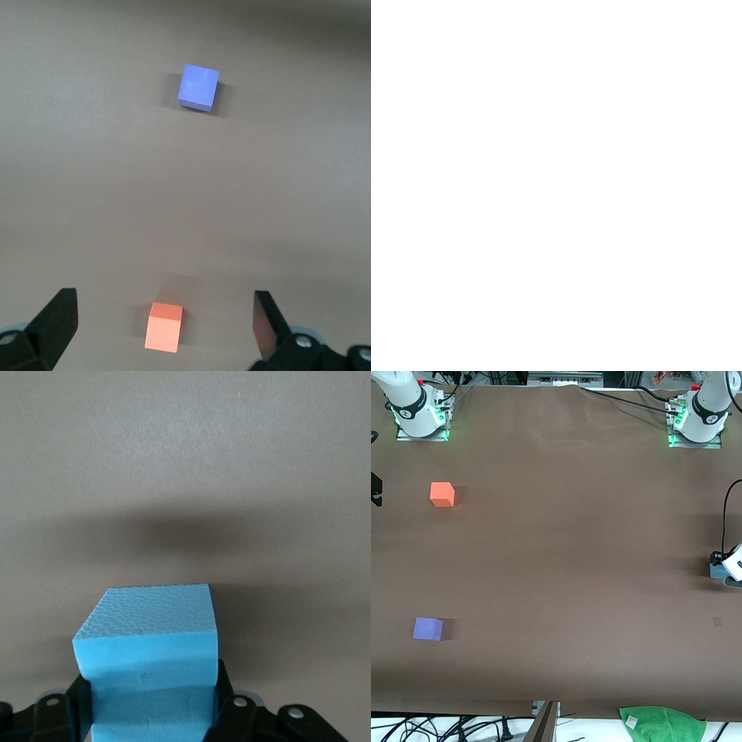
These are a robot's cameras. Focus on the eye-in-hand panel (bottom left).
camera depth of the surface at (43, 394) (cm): 14.0
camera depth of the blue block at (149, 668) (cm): 12.6
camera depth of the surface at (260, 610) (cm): 17.1
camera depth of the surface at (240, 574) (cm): 16.5
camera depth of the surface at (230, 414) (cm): 14.3
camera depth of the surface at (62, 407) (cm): 14.2
